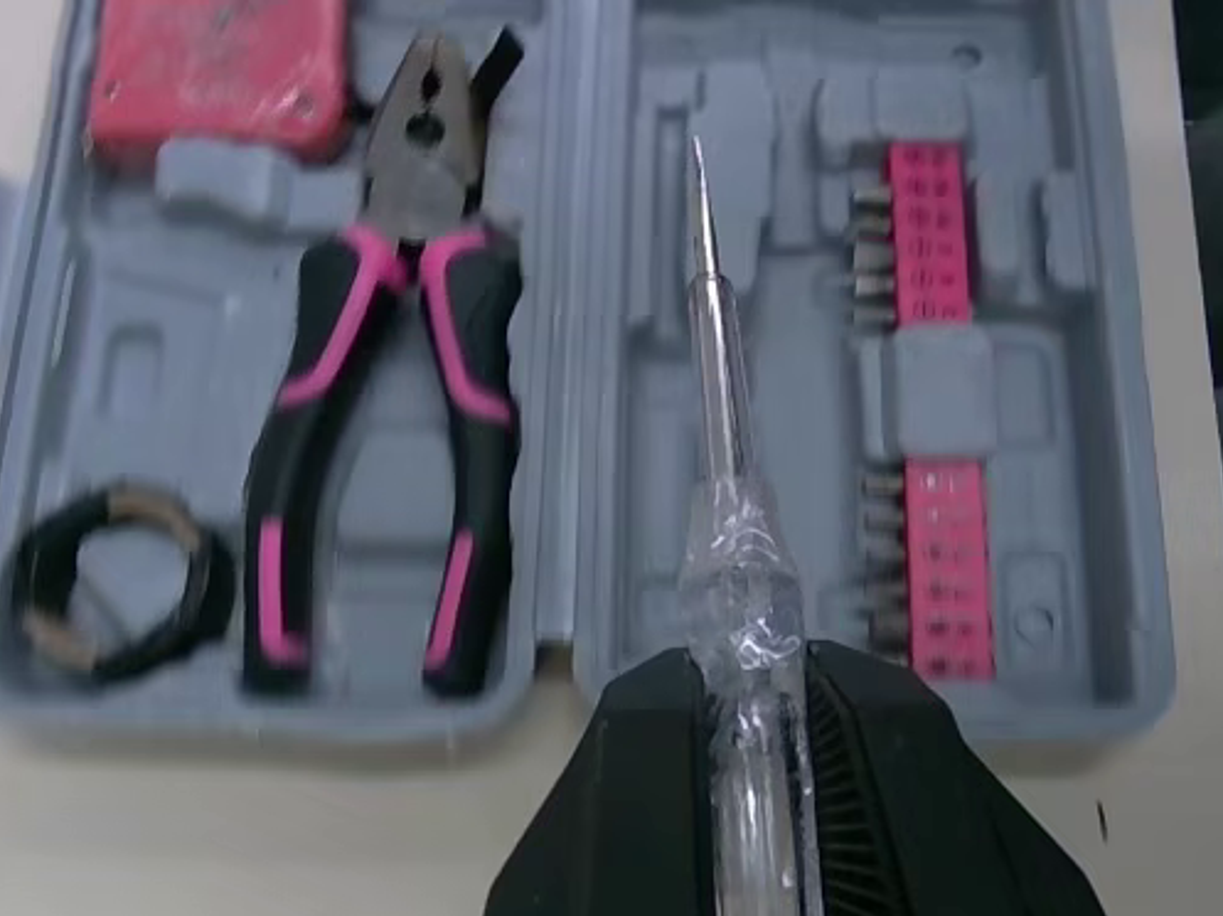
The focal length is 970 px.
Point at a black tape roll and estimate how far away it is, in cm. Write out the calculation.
Pixel: (198, 621)
Endpoints: (22, 632), (218, 534)
Size in the image = sqrt((218 - 22)**2 + (632 - 534)**2) = 219 px
True size ~ 4.2 cm
Distance = focal length * true size / size in the image = 970 * 4.2 / 219 = 18.6 cm
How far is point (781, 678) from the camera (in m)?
0.095
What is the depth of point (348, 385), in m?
0.206
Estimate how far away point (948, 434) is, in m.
0.194
